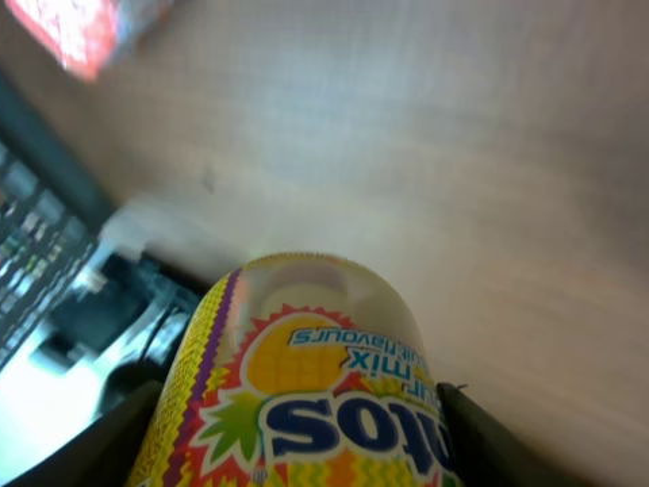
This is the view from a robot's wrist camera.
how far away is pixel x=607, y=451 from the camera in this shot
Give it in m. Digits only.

0.272

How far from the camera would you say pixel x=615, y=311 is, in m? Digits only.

0.179

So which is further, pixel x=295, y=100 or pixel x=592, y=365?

pixel x=592, y=365

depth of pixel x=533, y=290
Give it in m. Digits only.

0.195

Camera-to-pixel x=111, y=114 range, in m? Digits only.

0.292

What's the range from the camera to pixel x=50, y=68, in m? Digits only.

0.290

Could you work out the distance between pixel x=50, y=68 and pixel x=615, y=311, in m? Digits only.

0.356

